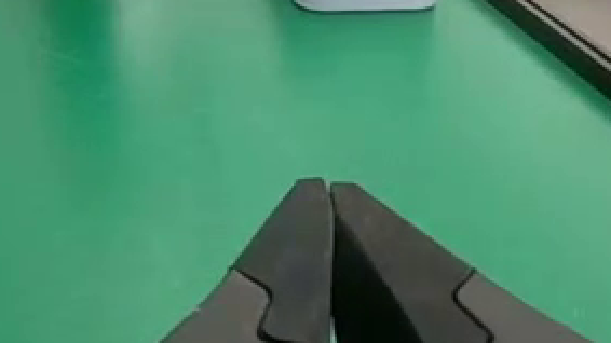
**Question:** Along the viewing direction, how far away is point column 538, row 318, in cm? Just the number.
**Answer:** 6.9

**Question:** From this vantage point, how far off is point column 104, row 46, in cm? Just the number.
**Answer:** 48.7

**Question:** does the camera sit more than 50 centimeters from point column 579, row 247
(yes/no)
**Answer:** no

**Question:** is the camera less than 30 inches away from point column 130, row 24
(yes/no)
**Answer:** yes

